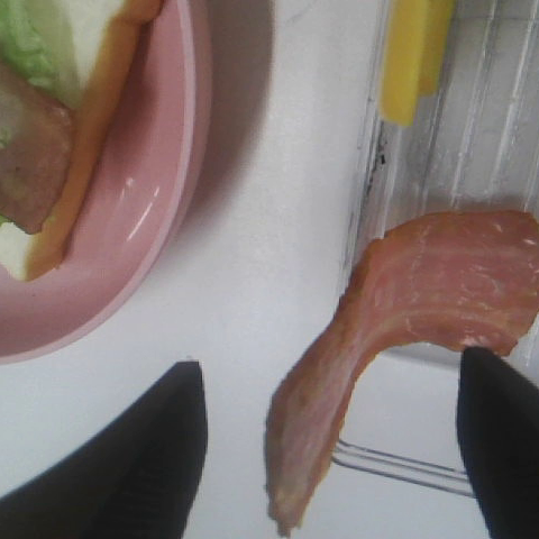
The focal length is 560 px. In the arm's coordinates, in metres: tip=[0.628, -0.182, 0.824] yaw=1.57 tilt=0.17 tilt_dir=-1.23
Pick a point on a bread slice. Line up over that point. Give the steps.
Bread slice: pixel (104, 27)
Going straight down, the gripper lands at: (321, 394)
Offset right in the picture: about -0.071 m
Offset up in the picture: about 0.069 m
Picture right, in the arm's axes = (cos(yaw), sin(yaw)) = (cos(1.57), sin(1.57)) = (0.001, 1.000)
Picture up, in the arm's axes = (-sin(yaw), cos(yaw)) = (-1.000, 0.001)
Move = offset right * picture right + offset up * picture up = -0.071 * (0.001, 1.000) + 0.069 * (-1.000, 0.001) = (-0.069, -0.071) m
New position = tip + move = (0.628, -0.182) + (-0.069, -0.071) = (0.559, -0.253) m
Length of the move = sqrt((-0.069)^2 + (-0.071)^2) = 0.099 m
Lined up before the move (within 0.02 m)? 0.099 >= 0.02, so no
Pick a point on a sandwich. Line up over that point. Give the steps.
Sandwich: pixel (45, 62)
Going straight down, the gripper lands at: (321, 394)
Offset right in the picture: about -0.086 m
Offset up in the picture: about 0.059 m
Picture right, in the arm's axes = (cos(yaw), sin(yaw)) = (cos(1.57), sin(1.57)) = (0.001, 1.000)
Picture up, in the arm's axes = (-sin(yaw), cos(yaw)) = (-1.000, 0.001)
Move = offset right * picture right + offset up * picture up = -0.086 * (0.001, 1.000) + 0.059 * (-1.000, 0.001) = (-0.059, -0.086) m
New position = tip + move = (0.628, -0.182) + (-0.059, -0.086) = (0.569, -0.268) m
Length of the move = sqrt((-0.059)^2 + (-0.086)^2) = 0.104 m
Lined up before the move (within 0.02 m)? 0.104 >= 0.02, so no
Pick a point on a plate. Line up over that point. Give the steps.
Plate: pixel (15, 320)
Going straight down, the gripper lands at: (321, 394)
Offset right in the picture: about -0.120 m
Offset up in the picture: about -0.031 m (measured parallel to the ground, though from here the point appears above the landing spot)
Picture right, in the arm's axes = (cos(yaw), sin(yaw)) = (cos(1.57), sin(1.57)) = (0.001, 1.000)
Picture up, in the arm's axes = (-sin(yaw), cos(yaw)) = (-1.000, 0.001)
Move = offset right * picture right + offset up * picture up = -0.120 * (0.001, 1.000) + (-0.031) * (-1.000, 0.001) = (0.031, -0.120) m
New position = tip + move = (0.628, -0.182) + (0.031, -0.120) = (0.659, -0.302) m
Length of the move = sqrt(0.031^2 + (-0.120)^2) = 0.124 m
Lined up before the move (within 0.02 m)? 0.124 >= 0.02, so no
